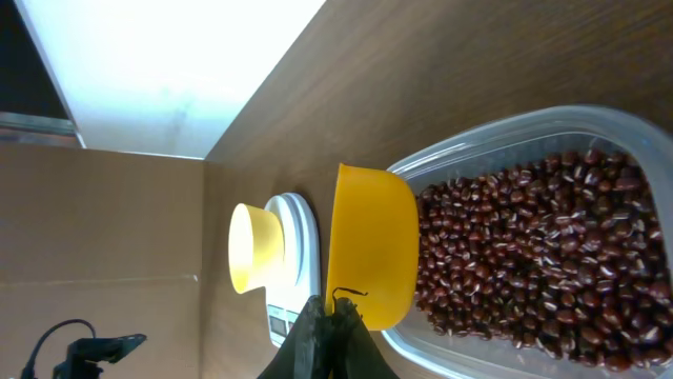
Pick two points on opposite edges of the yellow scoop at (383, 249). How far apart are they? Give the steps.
True size ≈ 3.0 cm
Endpoints: (331, 245), (416, 252)
Size in pixels = sqrt((416 - 331)^2 + (252 - 245)^2) = 85 px
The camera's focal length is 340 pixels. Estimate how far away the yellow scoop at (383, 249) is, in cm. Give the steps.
Distance = focal length * true size / size in pixels = 340 * 3.0 / 85 = 12.0 cm
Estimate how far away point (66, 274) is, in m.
1.010
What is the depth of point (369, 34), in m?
0.380
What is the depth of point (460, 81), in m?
0.268
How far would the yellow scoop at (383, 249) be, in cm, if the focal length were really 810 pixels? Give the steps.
Distance = focal length * true size / size in pixels = 810 * 3.0 / 85 = 28.6 cm
